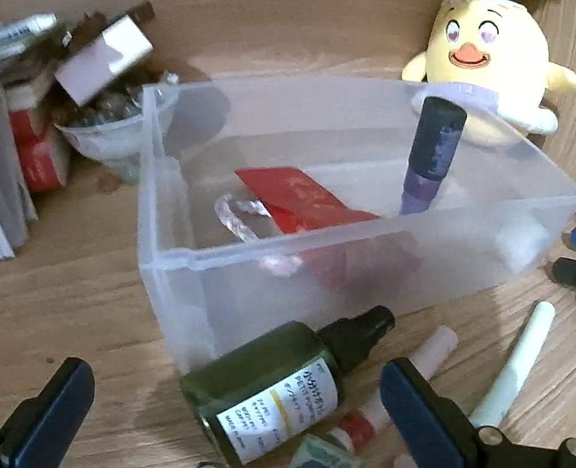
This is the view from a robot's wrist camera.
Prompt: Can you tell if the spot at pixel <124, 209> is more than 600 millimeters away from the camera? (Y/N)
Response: N

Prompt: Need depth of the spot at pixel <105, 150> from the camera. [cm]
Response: About 23.5 centimeters.

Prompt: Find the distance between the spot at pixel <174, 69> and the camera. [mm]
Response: It's 305 millimeters away.

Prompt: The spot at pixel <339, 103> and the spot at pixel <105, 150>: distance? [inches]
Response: About 7.1 inches, straight-line.

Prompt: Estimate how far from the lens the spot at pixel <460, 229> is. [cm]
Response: Somewhere near 13.8 centimeters.

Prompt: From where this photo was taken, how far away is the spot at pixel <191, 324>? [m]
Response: About 0.123 meters from the camera.

